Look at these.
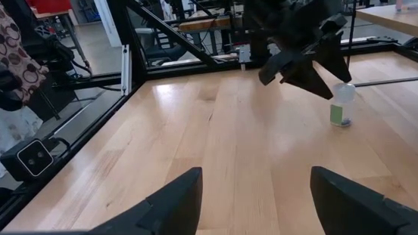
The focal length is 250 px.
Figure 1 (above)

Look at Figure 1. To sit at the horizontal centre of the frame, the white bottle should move left.
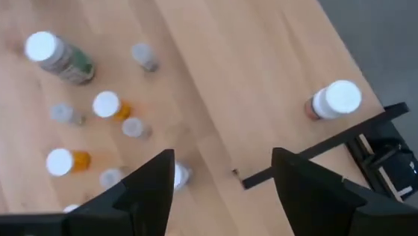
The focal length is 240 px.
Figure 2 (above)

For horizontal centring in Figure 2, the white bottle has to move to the right.
